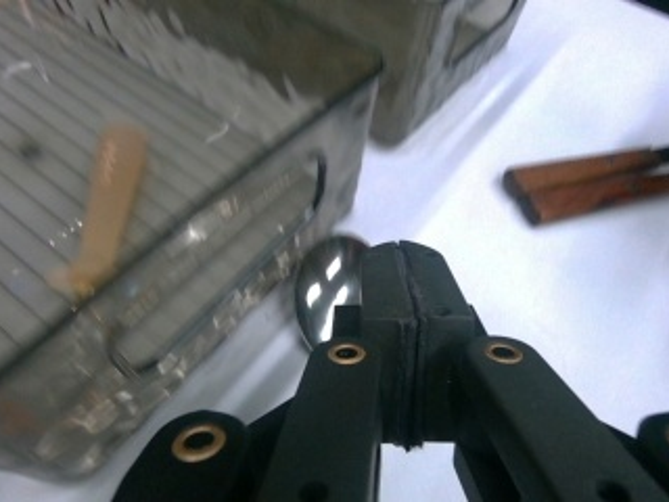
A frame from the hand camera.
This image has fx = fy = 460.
Of the point at (394, 149) and the point at (61, 473), the one with the larger depth is the point at (394, 149).
Measured from the camera, the wood handles at pixel (592, 172) is 9 inches away.
The distance from the camera to the point at (222, 356) is 7 inches.
The straight-line distance between the point at (425, 233) and the wood handles at pixel (592, 172) is 4 inches.
Taking depth into account, the point at (394, 149) and the point at (61, 473) are 7 inches apart.
A straight line from the point at (655, 266) to the point at (53, 44) would be 13 inches long.
